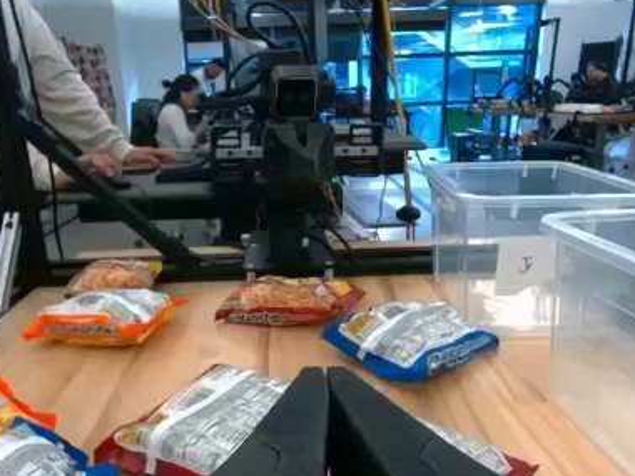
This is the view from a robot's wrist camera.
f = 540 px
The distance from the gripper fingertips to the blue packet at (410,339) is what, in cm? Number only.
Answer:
40.0
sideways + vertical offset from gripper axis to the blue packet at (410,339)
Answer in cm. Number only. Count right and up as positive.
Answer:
(10.8, -15.6)
